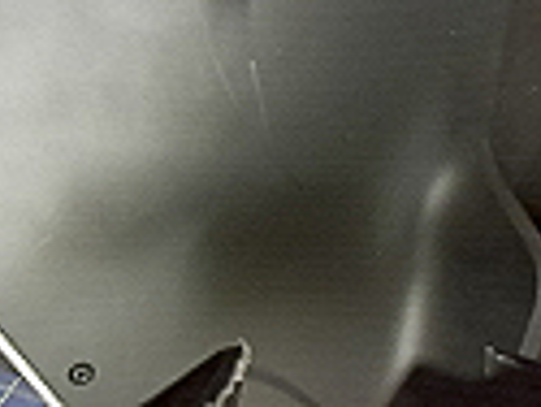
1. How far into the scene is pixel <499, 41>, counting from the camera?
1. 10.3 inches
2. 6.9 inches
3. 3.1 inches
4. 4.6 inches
2
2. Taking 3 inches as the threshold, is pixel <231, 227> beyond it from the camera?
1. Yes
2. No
1
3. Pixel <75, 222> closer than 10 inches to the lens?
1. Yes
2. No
1
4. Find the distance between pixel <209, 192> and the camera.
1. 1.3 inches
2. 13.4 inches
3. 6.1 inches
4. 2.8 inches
3
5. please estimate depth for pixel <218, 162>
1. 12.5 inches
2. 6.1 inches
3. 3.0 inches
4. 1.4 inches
2
